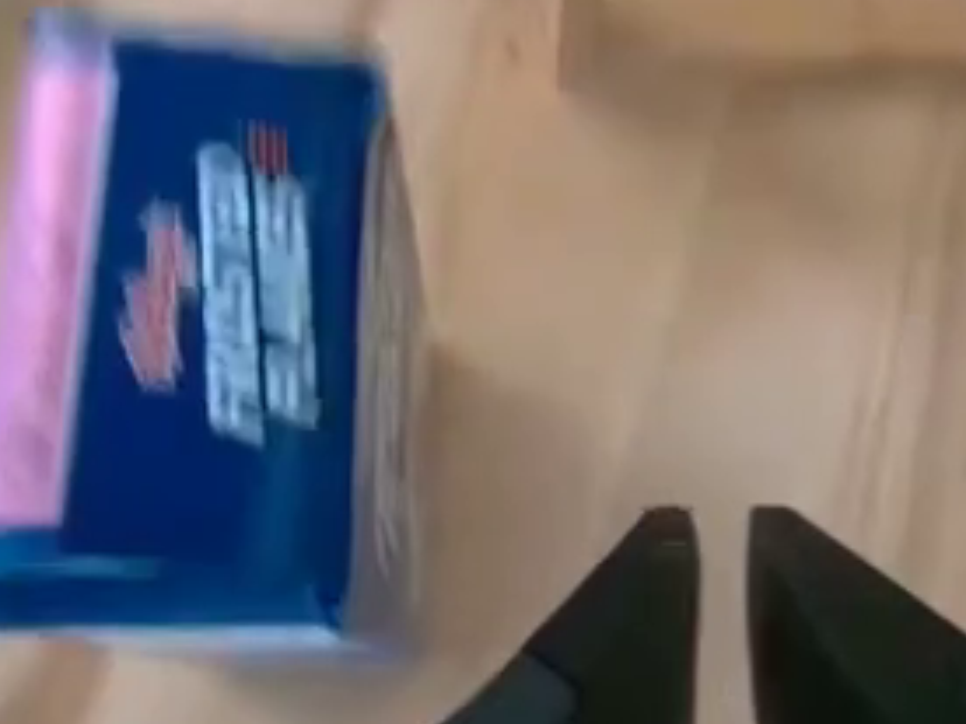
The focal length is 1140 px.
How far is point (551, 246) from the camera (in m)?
0.257
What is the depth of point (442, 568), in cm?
23.4
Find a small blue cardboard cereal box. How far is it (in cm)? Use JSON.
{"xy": [190, 449], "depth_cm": 11.7}
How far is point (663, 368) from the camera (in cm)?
25.2
